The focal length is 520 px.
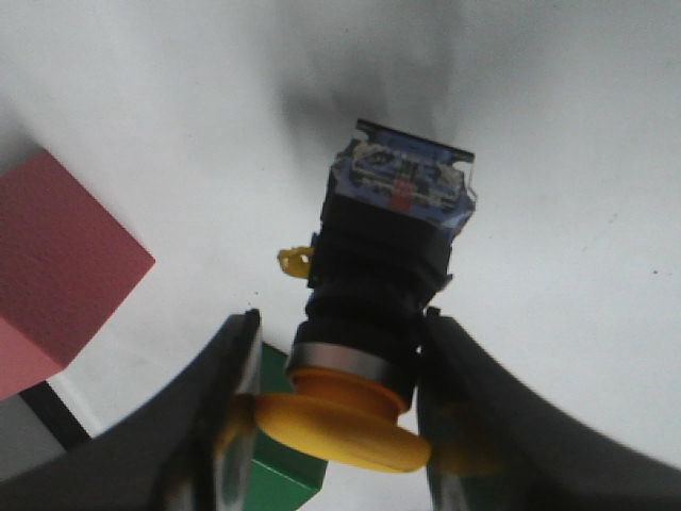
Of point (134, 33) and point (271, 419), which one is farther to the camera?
point (134, 33)

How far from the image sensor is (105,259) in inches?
7.74

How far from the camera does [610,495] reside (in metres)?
0.06

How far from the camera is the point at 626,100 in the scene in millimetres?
137

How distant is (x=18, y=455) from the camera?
0.911ft

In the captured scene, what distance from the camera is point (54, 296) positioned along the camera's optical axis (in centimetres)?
17.5

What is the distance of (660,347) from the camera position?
17.9 centimetres

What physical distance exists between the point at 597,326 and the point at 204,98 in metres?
0.15

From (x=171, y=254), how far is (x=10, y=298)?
2.40 inches

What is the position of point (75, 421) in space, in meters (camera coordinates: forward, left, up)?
(0.312, 0.158, -0.112)

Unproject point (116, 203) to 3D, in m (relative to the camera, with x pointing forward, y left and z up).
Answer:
(0.205, 0.088, 0.011)

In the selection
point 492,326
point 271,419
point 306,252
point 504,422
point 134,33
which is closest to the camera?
point 504,422

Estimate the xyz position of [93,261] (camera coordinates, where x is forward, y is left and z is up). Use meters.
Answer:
(0.192, 0.090, -0.011)

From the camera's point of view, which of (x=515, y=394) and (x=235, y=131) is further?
(x=235, y=131)

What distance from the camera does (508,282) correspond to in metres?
0.18

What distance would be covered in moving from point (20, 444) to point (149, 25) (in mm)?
241

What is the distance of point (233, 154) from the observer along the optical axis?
0.18m

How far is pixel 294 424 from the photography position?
9.1 centimetres

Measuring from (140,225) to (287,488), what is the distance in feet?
0.38

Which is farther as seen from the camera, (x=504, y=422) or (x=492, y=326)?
(x=492, y=326)

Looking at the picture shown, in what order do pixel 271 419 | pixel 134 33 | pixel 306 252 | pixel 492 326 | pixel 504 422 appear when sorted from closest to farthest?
pixel 504 422, pixel 271 419, pixel 306 252, pixel 134 33, pixel 492 326

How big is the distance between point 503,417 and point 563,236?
0.10m

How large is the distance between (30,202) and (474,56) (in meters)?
0.15
